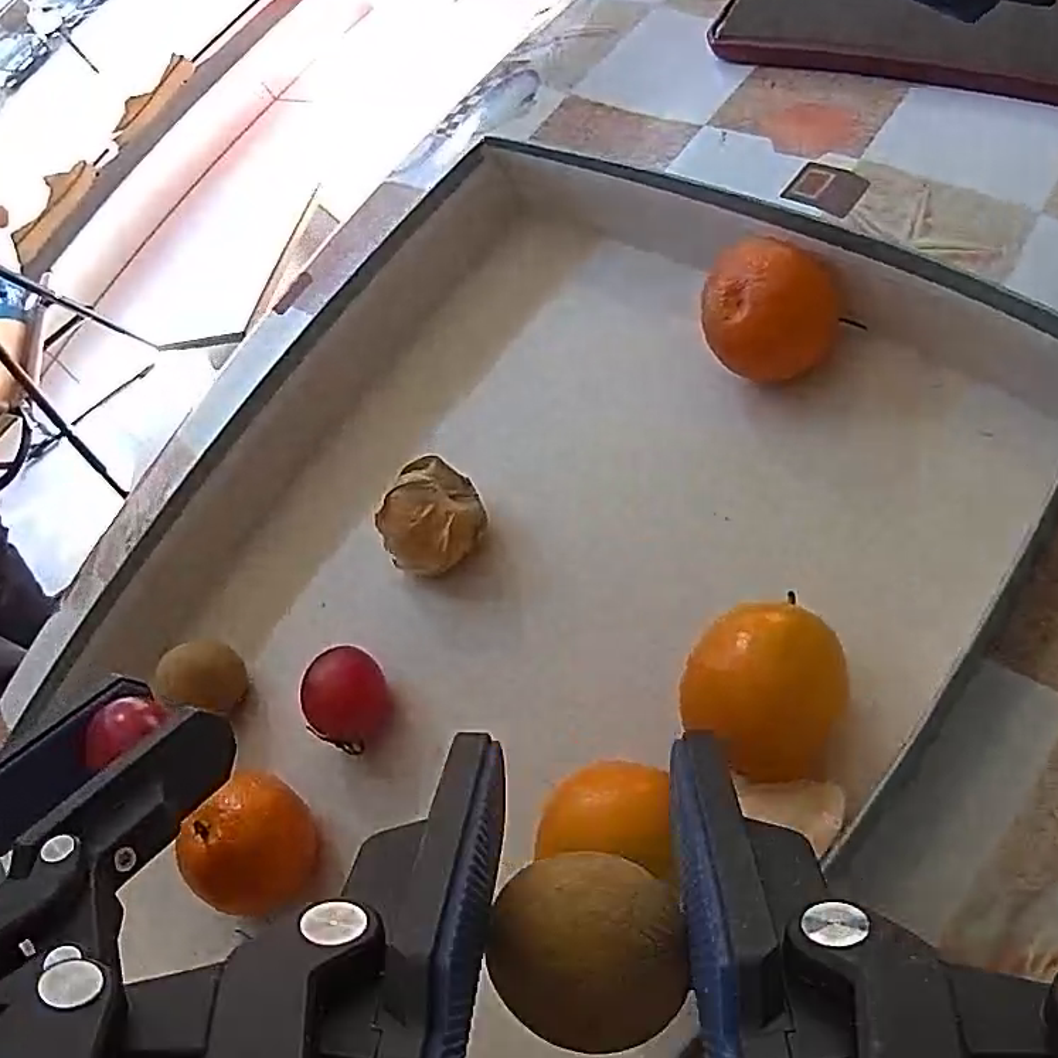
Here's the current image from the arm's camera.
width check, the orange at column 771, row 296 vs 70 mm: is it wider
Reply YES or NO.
NO
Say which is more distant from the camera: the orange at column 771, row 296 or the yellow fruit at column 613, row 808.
orange
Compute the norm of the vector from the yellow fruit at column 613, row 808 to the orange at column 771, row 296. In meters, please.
0.123
